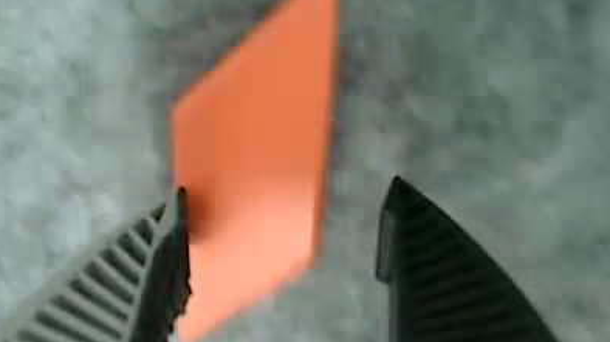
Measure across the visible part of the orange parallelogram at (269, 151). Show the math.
True size ~ 2.5 cm
Edge pixels: (173, 146), (326, 155)
Apparent size = sqrt((326 - 173)**2 + (155 - 146)**2) = 153 px
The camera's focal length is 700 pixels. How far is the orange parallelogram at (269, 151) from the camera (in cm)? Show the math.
Distance = focal length * true size / apparent size = 700 * 2.5 / 153 = 11.4 cm
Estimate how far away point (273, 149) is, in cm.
11.1
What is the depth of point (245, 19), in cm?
11.0
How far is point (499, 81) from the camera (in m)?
0.116
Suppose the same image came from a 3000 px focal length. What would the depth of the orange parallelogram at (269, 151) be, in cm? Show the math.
Distance = focal length * true size / apparent size = 3000 * 2.5 / 153 = 49.0 cm
